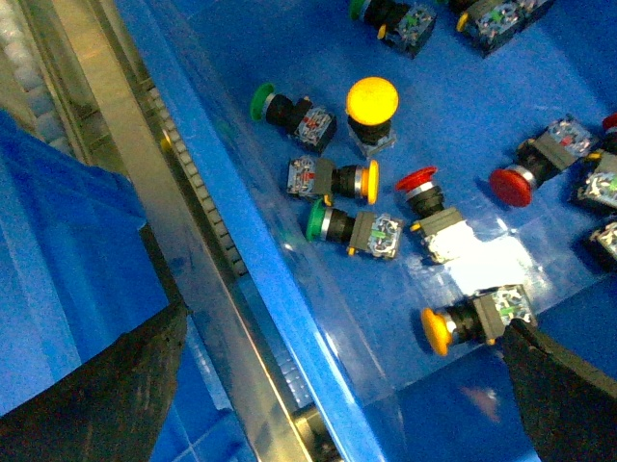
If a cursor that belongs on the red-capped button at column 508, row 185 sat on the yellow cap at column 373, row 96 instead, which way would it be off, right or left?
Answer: left
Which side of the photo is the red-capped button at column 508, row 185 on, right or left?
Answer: right
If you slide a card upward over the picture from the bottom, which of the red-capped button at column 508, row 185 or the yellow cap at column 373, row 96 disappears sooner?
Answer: the red-capped button
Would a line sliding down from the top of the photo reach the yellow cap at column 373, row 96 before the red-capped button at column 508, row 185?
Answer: yes
